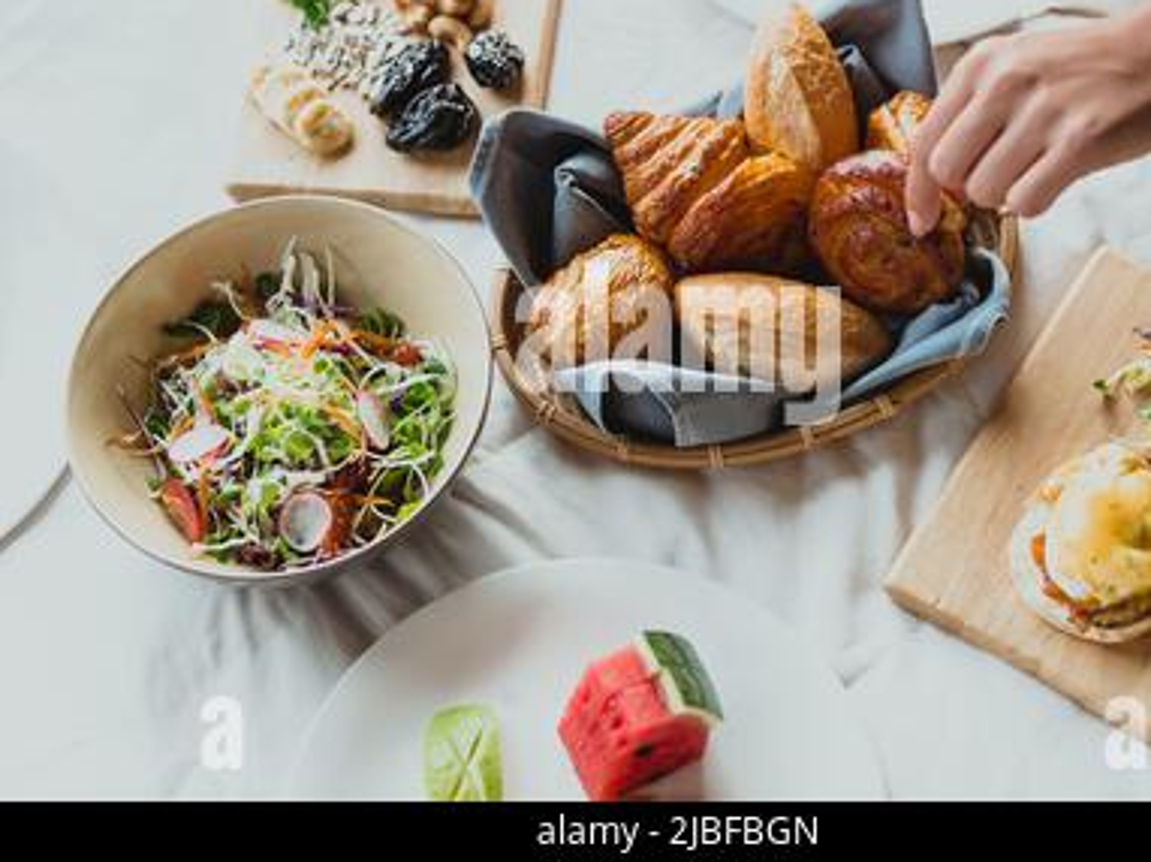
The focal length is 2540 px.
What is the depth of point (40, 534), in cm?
128.5
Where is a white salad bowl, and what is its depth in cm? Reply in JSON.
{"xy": [224, 257], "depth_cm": 127.5}
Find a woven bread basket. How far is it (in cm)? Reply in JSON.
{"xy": [736, 450], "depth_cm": 125.0}
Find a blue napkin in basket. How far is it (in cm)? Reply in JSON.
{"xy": [592, 203], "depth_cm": 127.5}
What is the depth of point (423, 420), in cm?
124.6
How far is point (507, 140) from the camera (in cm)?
128.3
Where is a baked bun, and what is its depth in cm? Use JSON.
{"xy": [778, 330], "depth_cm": 123.1}
